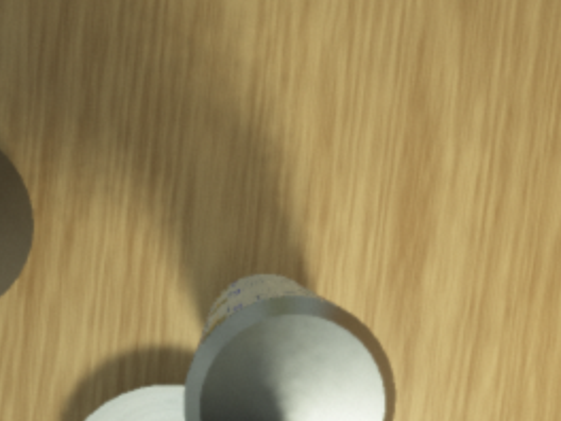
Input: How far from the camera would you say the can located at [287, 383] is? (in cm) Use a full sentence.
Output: The distance from the camera to the can located at [287, 383] is 14 centimeters.
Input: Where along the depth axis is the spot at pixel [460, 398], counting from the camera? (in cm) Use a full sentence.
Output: The spot at pixel [460, 398] lies at roughly 28 centimeters from the camera.
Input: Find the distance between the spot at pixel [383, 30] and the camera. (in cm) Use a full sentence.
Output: The range from the camera to the spot at pixel [383, 30] is 29 centimeters.
